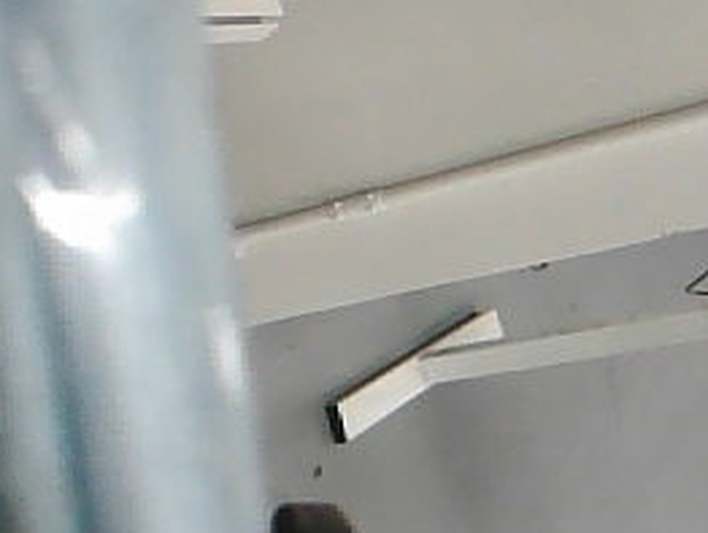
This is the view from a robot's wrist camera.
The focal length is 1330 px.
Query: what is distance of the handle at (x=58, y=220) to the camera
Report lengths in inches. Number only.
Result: 2.1
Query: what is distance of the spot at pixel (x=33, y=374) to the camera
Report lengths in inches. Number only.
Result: 2.2
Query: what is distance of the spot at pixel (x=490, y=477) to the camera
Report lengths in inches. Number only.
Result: 89.0
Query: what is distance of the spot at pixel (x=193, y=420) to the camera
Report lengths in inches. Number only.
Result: 2.4
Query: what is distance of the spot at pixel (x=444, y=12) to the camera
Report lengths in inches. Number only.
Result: 44.1
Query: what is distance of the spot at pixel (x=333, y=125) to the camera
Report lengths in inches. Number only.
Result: 47.7
